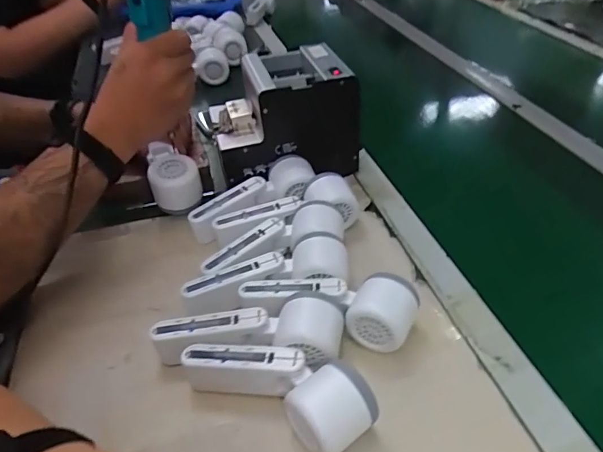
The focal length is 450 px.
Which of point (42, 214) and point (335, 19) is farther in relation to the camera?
point (335, 19)

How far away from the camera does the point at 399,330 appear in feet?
1.305

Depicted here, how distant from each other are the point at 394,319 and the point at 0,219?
34.0 centimetres

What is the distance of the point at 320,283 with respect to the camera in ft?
1.430

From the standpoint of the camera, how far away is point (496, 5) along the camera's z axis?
1180 millimetres

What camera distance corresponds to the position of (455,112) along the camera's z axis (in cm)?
206.0

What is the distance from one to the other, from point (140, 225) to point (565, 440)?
498mm

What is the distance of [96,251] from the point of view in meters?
0.537

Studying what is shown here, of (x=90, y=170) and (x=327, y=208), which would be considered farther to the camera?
(x=327, y=208)

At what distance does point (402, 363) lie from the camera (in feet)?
1.357

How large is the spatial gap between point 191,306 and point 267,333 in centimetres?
8.0

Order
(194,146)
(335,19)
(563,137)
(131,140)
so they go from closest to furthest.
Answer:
(131,140)
(194,146)
(563,137)
(335,19)

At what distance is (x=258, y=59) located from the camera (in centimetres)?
59.0

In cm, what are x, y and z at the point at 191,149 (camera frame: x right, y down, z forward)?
(-14.6, -10.4, 63.0)

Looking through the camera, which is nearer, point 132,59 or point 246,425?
point 246,425

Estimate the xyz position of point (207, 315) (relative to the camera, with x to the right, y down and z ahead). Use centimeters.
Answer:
(-8.4, 8.1, 41.6)

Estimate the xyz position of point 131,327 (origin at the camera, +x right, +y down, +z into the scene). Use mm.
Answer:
(-165, 100, 459)

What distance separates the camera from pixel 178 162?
1.816 ft

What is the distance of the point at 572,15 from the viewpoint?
1.359 metres

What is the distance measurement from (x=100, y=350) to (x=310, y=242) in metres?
0.221

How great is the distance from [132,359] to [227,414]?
0.348ft

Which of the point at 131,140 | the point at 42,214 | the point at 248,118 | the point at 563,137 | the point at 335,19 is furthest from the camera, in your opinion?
the point at 335,19

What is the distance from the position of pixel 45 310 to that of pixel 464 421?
41.6 cm
